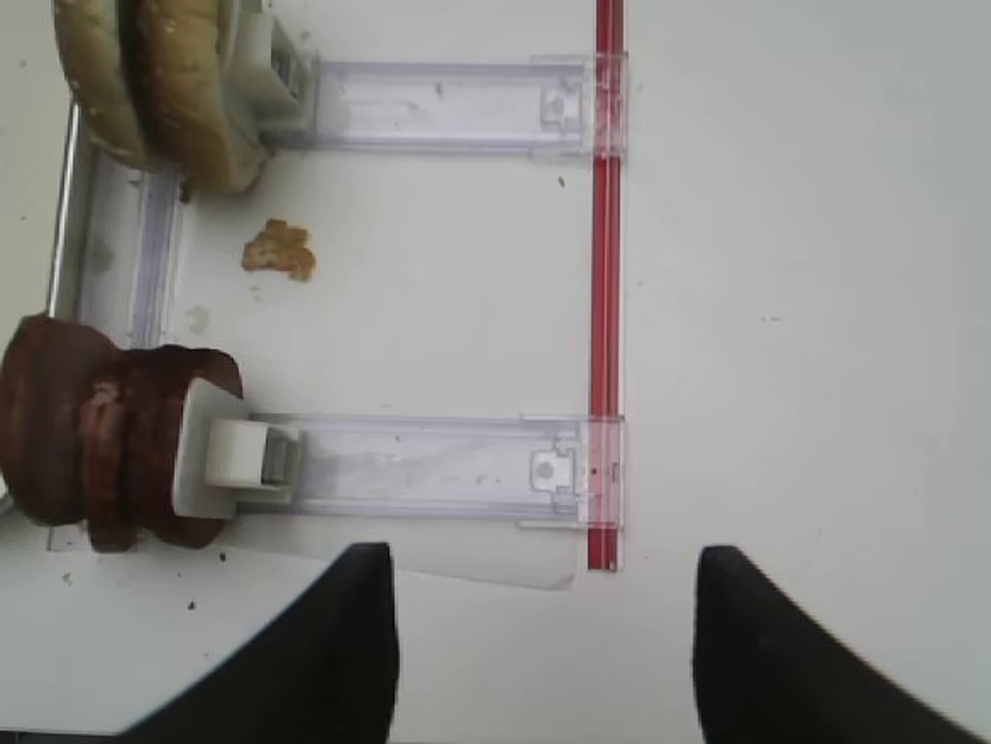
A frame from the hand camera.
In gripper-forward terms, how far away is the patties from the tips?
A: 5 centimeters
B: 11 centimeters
B
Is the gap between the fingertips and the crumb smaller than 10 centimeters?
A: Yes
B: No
B
